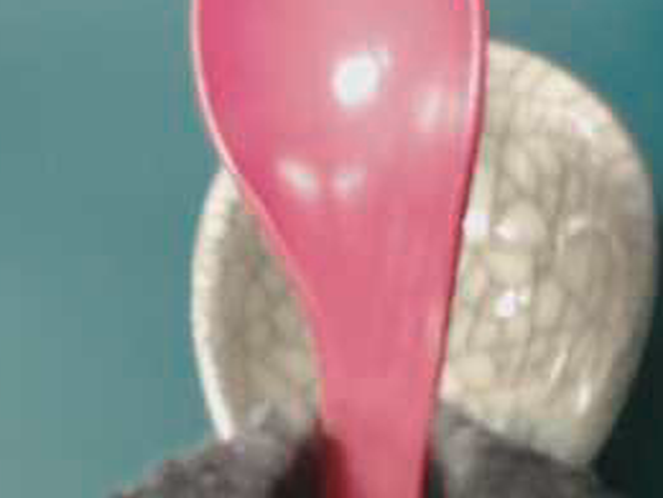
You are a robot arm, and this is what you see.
Pixel 638,100 appears at a camera distance of 26.6 centimeters.
In the real scene, pixel 90,83 and pixel 638,100 are separated by 9.2 centimeters, point to point.
The range from the camera to pixel 90,83 is 28.6 centimeters.
In this image, the depth of pixel 506,297 is roughly 23.5 centimeters.
Measured from the camera, pixel 123,292 is 25.9 centimeters away.
The image puts pixel 592,192 at a depth of 22.5 centimeters.
In this image, the depth of pixel 8,210 is roughly 27.2 centimeters.
The depth at pixel 85,182 is 27.3 centimeters.
